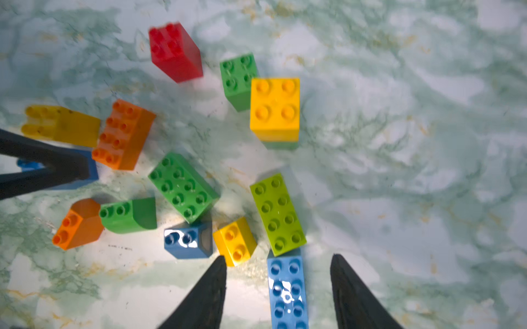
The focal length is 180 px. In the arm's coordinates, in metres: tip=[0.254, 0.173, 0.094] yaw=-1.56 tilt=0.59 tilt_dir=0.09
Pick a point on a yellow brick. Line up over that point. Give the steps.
Yellow brick: at (275, 94)
Spot straight below the gripper: (278, 232)
Gap right in the picture ≈ -0.001 m
Gap up in the picture ≈ 0.093 m
Picture right, in the arm's axes = (cos(yaw), sin(yaw)) = (cos(-1.56), sin(-1.56)) = (0.011, -1.000)
Picture up, in the arm's axes = (-sin(yaw), cos(yaw)) = (1.000, 0.011)
Move = gap right * picture right + gap up * picture up = -0.001 * (0.011, -1.000) + 0.093 * (1.000, 0.011) = (0.093, 0.002) m
New position = tip + move = (0.254, 0.173) + (0.093, 0.002) = (0.347, 0.175) m
Length of the move = sqrt(0.093^2 + 0.002^2) = 0.093 m
Lined up already (within 0.02 m)? 0.093 >= 0.02, so no
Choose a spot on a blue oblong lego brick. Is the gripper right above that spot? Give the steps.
Blue oblong lego brick: at (288, 300)
Spot straight below the gripper: (278, 232)
Gap right in the picture ≈ 0.008 m
Gap up in the picture ≈ -0.052 m
Picture right, in the arm's axes = (cos(yaw), sin(yaw)) = (cos(-1.56), sin(-1.56)) = (0.011, -1.000)
Picture up, in the arm's axes = (-sin(yaw), cos(yaw)) = (1.000, 0.011)
Move = gap right * picture right + gap up * picture up = 0.008 * (0.011, -1.000) + (-0.052) * (1.000, 0.011) = (-0.052, -0.009) m
New position = tip + move = (0.254, 0.173) + (-0.052, -0.009) = (0.202, 0.164) m
Length of the move = sqrt((-0.052)^2 + (-0.009)^2) = 0.053 m
Lined up (within 0.02 m)? 0.053 >= 0.02, so no
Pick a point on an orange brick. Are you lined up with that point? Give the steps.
Orange brick: at (123, 136)
Spot straight below the gripper: (278, 232)
Gap right in the picture ≈ -0.158 m
Gap up in the picture ≈ 0.084 m
Picture right, in the arm's axes = (cos(yaw), sin(yaw)) = (cos(-1.56), sin(-1.56)) = (0.011, -1.000)
Picture up, in the arm's axes = (-sin(yaw), cos(yaw)) = (1.000, 0.011)
Move = gap right * picture right + gap up * picture up = -0.158 * (0.011, -1.000) + 0.084 * (1.000, 0.011) = (0.082, 0.159) m
New position = tip + move = (0.254, 0.173) + (0.082, 0.159) = (0.336, 0.332) m
Length of the move = sqrt(0.082^2 + 0.159^2) = 0.179 m
Lined up (within 0.02 m)? 0.179 >= 0.02, so no
